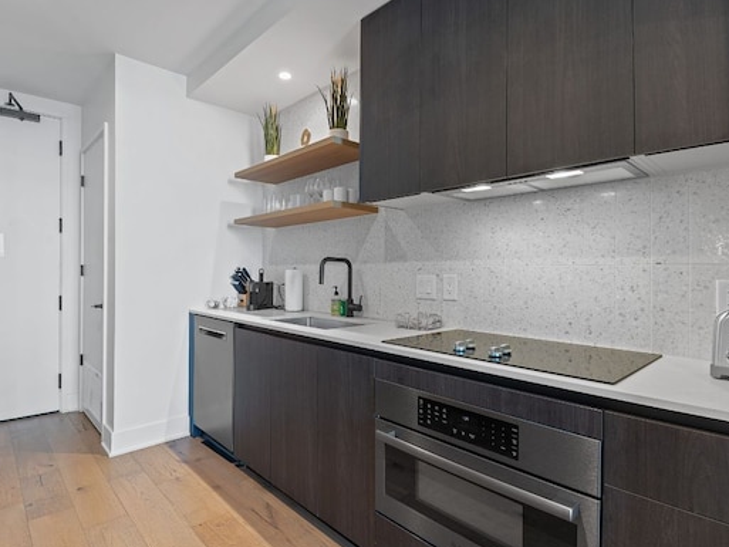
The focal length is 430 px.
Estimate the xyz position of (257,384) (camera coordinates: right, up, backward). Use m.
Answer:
(-0.59, -0.61, -2.35)

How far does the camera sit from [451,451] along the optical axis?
143 centimetres

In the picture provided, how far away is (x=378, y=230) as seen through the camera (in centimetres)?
253

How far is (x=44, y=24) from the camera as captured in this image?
2.38m

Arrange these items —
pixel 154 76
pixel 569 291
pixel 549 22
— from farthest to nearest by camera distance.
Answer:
1. pixel 154 76
2. pixel 569 291
3. pixel 549 22

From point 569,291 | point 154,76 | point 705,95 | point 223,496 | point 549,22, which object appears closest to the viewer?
point 705,95

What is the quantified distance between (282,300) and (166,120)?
153cm

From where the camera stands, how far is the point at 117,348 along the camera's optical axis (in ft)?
9.01

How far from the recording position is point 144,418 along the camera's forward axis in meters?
2.86

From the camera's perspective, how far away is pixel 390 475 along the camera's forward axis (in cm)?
162

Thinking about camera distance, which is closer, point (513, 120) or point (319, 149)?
point (513, 120)

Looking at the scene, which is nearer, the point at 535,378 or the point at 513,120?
the point at 535,378

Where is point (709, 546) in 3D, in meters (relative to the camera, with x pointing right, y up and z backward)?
(0.73, -0.58, -0.97)

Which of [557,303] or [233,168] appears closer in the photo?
[557,303]

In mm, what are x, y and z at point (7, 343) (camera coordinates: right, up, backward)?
(-2844, -554, -3294)

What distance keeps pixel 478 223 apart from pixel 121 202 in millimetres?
2248

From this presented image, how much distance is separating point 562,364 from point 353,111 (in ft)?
6.21

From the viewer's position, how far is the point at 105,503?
84.7 inches

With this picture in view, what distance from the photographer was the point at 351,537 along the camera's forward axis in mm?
1779

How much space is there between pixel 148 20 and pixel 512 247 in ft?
7.62

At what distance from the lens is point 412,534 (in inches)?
60.8

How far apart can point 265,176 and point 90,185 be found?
1.50 meters

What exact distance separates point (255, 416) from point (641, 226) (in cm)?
202
